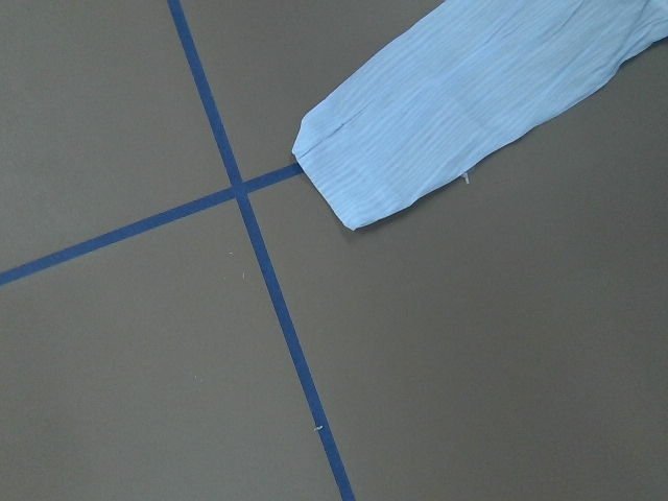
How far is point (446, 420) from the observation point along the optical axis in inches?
15.24

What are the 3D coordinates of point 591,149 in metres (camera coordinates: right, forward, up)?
(0.209, 0.394, 0.084)

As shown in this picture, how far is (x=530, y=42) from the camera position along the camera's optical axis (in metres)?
0.399

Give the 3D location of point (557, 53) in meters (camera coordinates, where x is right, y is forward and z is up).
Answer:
(0.183, 0.398, 0.164)

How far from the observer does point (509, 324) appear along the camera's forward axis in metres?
0.389

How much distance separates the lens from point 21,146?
407 mm

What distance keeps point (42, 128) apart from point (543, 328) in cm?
44.5

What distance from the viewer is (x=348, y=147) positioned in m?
0.398

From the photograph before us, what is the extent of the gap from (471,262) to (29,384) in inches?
14.79

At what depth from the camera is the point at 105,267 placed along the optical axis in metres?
0.402

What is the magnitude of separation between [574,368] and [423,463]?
14.2cm

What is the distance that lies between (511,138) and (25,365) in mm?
441

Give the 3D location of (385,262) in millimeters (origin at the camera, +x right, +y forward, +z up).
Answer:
(42, 396, -7)

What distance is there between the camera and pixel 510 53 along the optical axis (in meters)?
0.399

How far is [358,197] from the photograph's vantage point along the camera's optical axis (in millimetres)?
394

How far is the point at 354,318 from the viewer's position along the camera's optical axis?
39.4 centimetres

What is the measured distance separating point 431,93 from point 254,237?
0.188 meters

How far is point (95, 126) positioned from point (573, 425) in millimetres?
459
